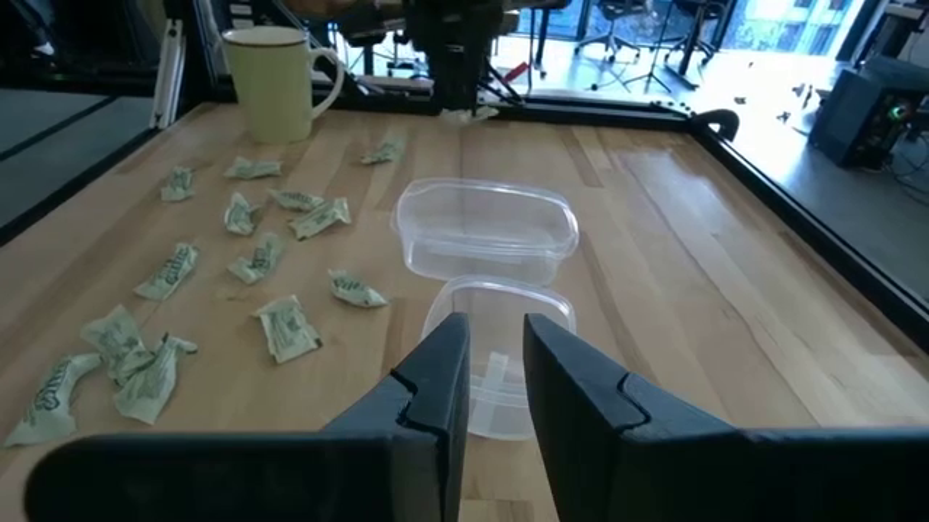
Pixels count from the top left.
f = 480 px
Prompt: Report the distance the green packet seen at [346, 287] lies ahead of the fingertips along the gripper's heading. I need it in millimetres. Roughly is fine.
Response: 229

Prompt: Align with the green packet seen at [346, 287]: left or right?
Response: left

